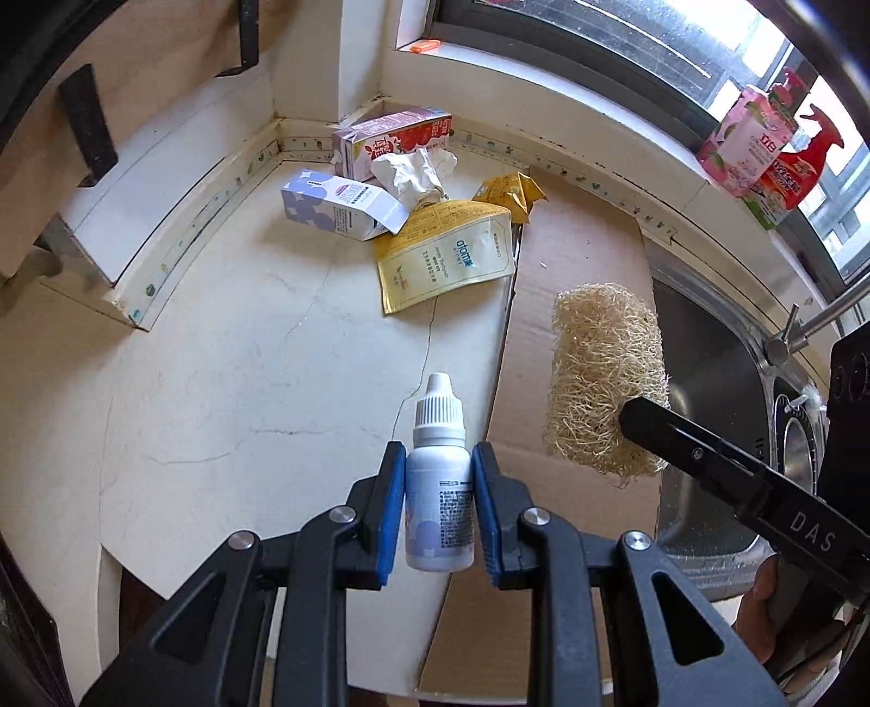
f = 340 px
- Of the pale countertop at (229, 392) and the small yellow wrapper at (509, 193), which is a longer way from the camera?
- The small yellow wrapper.
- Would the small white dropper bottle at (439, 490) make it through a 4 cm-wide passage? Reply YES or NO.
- YES.
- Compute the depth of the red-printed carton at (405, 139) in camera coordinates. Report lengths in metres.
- 0.287 m.
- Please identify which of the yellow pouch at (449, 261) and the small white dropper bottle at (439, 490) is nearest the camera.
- The small white dropper bottle.
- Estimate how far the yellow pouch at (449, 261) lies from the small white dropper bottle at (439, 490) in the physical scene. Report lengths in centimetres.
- 18.1 cm.
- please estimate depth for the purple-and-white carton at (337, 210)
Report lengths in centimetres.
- 24.4 cm.
